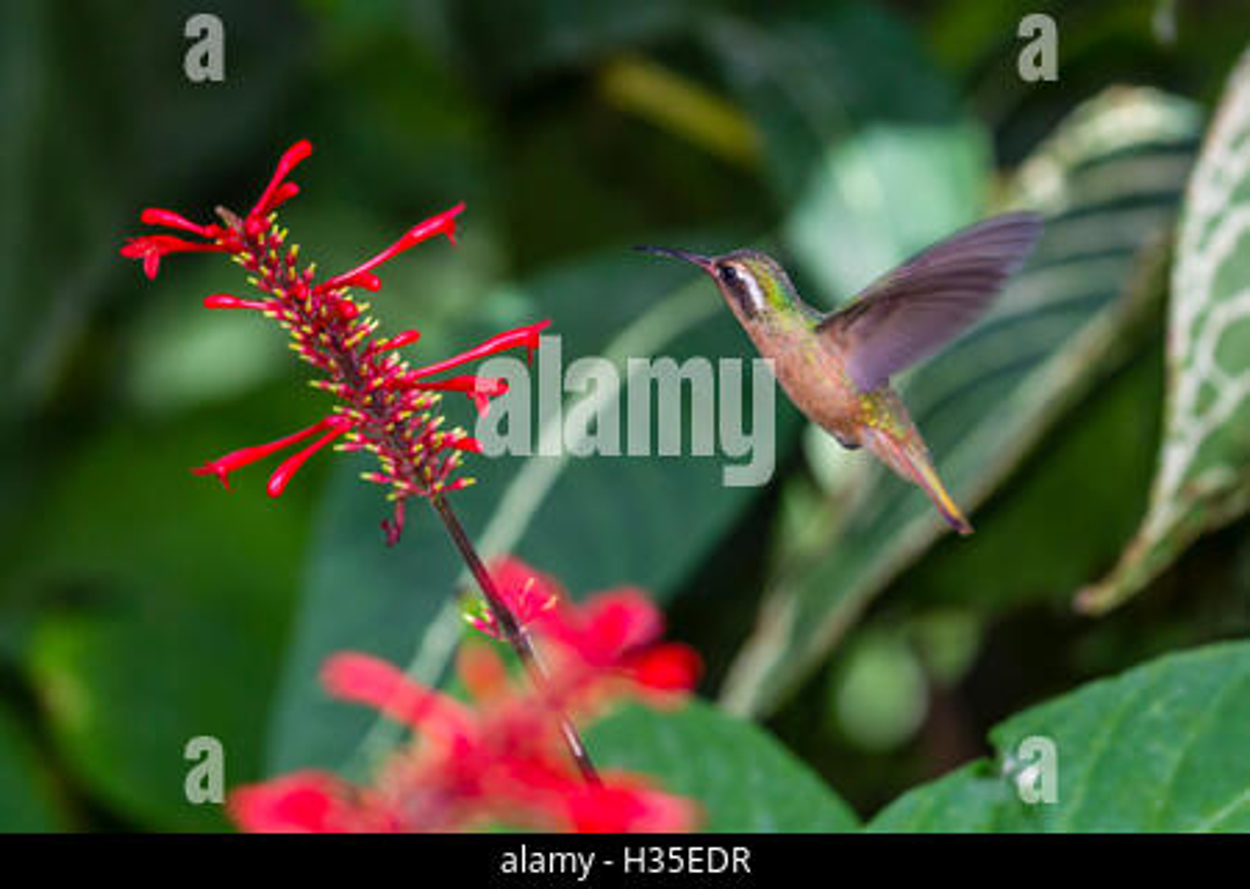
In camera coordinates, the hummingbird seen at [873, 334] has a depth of 0.508 m.
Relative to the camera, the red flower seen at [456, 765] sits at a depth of 0.459 m.
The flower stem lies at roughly 0.424 m from the camera.
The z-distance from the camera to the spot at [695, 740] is 0.612 m.
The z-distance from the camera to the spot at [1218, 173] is 0.758 m.
